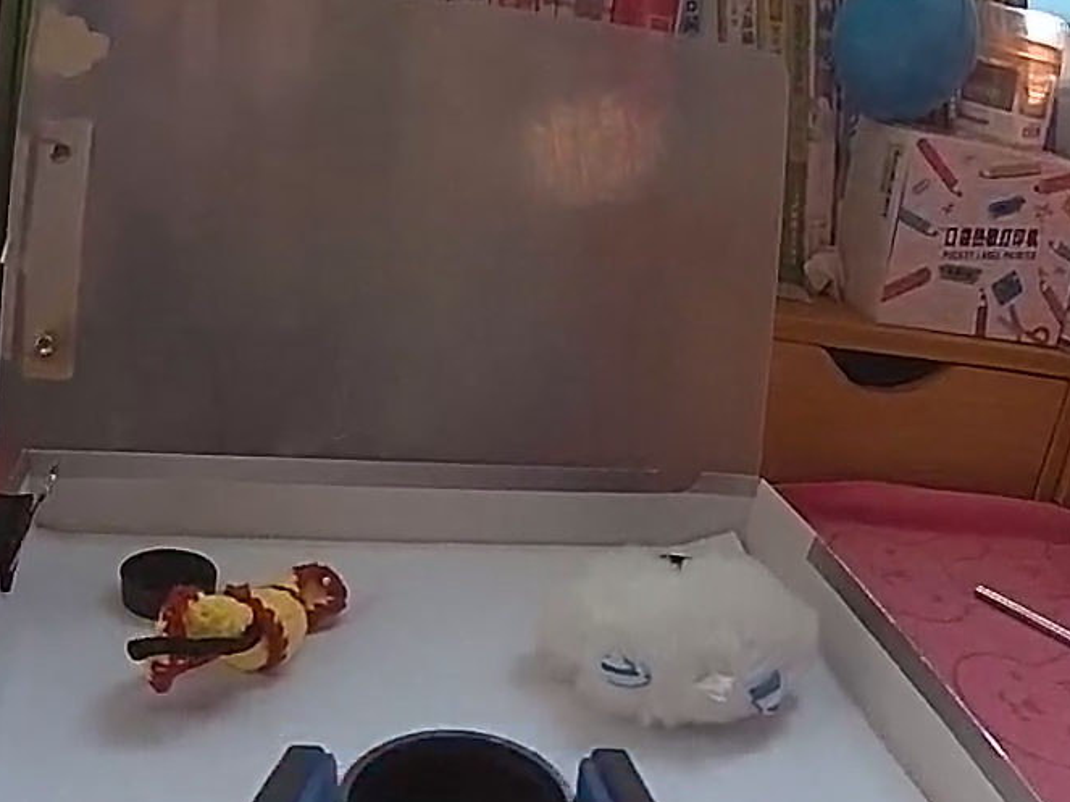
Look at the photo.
If an object sitting exactly at the photo's centre swapped places with the black binder clip, which way would that object move, left or right?
Answer:
Left
To tow the open metal tin at (906,686) further from the centre of the photo, which side of it should the rope be tied to, right or left?
Answer:
Right
If this photo were rotated a quarter turn clockwise, would the white fluffy toy end up above or below the black binder clip?
Answer:
Below
To hold on to the open metal tin at (906,686) for as long as possible while panning, which way should the camera go, right or left?
Answer:
Right
